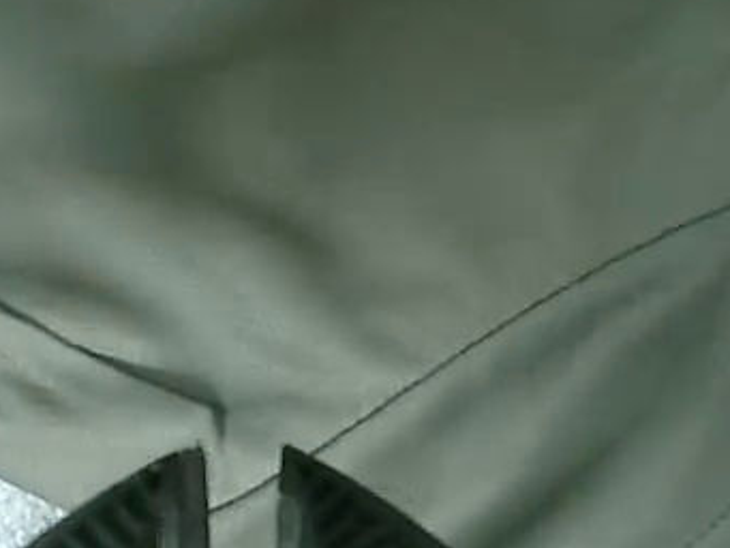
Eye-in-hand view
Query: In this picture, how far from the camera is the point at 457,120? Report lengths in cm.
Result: 16.2
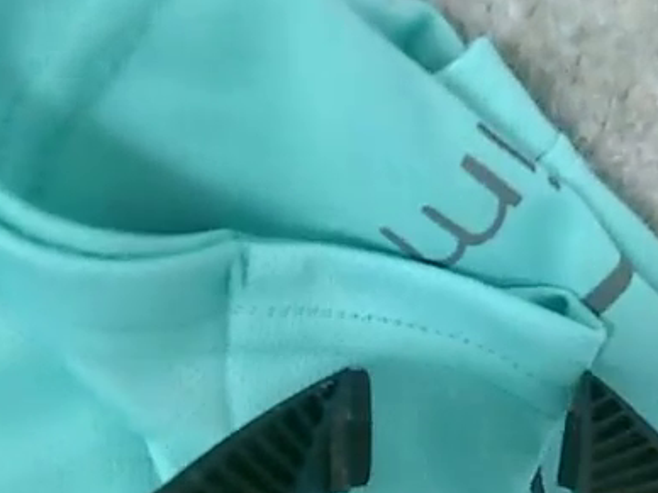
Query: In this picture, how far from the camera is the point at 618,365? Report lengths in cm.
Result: 12.5
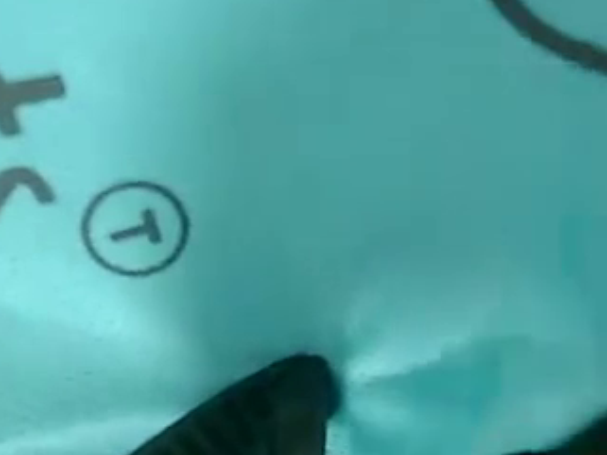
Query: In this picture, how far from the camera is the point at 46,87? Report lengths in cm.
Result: 10.3
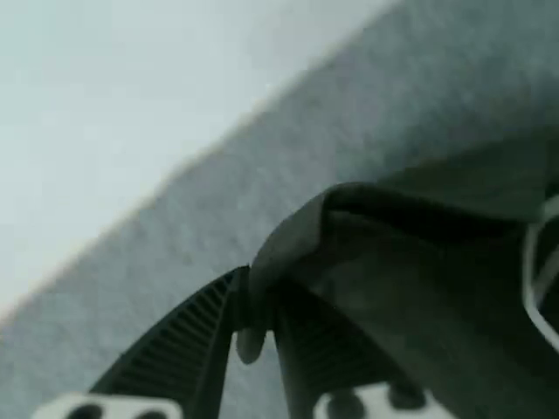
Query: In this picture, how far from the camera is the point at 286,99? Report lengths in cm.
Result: 30.7
